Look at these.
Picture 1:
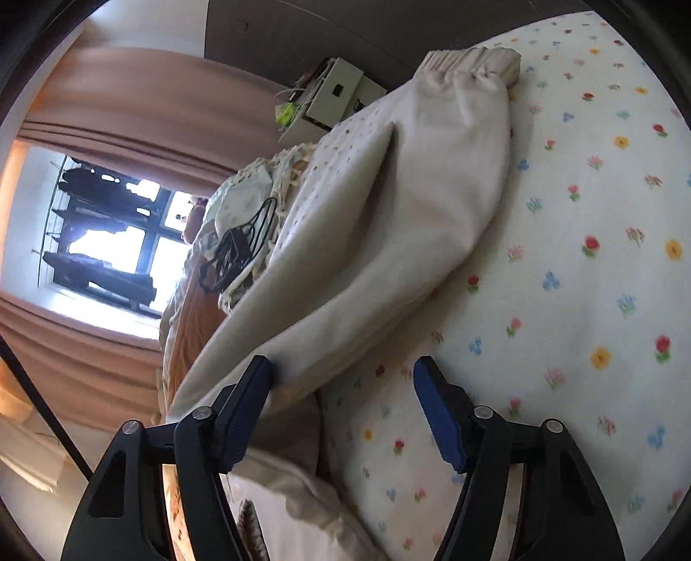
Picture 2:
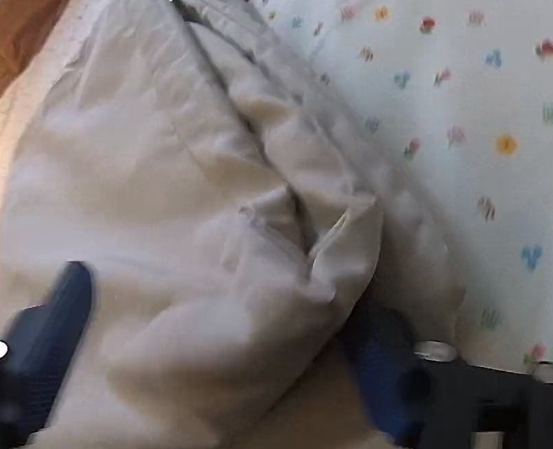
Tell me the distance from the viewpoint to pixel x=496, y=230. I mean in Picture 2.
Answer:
14.8 centimetres
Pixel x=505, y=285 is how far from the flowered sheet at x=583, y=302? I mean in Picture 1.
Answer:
3.4 centimetres
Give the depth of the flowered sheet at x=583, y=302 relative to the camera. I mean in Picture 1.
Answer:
6.7 centimetres
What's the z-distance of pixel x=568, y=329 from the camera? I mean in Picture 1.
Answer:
7.1 centimetres
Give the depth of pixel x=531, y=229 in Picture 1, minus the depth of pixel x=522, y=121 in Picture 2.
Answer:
-5.8 centimetres
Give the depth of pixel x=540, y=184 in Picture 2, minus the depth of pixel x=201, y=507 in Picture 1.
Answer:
10.1 centimetres
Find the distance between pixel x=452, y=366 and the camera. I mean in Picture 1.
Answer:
10.7 centimetres
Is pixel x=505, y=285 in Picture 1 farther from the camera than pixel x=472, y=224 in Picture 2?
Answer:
no
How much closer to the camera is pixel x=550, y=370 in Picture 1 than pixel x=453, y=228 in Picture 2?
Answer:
8.6 centimetres
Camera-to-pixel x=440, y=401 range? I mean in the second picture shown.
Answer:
7.5 centimetres
